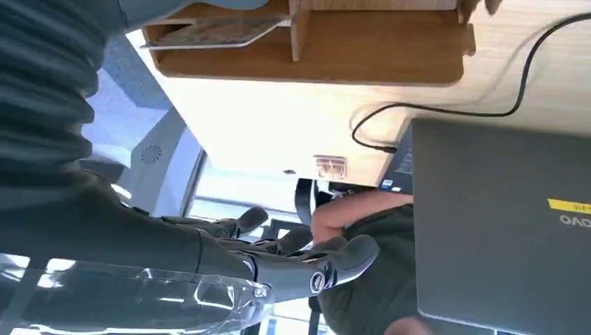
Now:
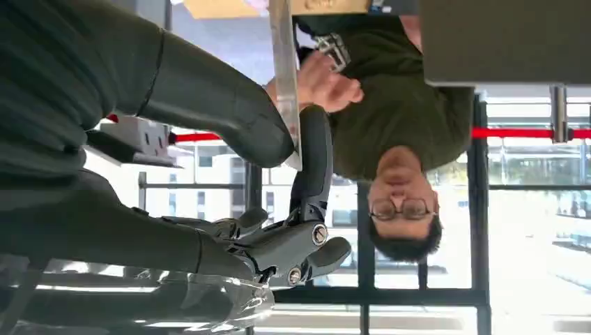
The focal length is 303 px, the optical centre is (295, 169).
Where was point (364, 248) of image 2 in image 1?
out of view
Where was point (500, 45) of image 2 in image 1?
[501, 280]
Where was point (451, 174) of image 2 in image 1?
out of view
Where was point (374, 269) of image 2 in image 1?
out of view
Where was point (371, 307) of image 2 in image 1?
out of view
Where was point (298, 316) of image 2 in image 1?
out of view
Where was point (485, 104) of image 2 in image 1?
hidden
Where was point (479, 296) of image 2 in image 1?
out of view
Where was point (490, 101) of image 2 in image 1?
hidden
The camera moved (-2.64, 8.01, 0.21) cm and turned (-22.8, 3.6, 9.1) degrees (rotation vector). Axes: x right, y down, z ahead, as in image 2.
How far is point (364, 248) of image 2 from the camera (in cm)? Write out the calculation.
In image 1: out of view, so can't triangulate
Depth ~ 320.1 cm
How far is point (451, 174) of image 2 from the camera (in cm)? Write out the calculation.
In image 1: out of view, so can't triangulate
Depth ~ 305.3 cm
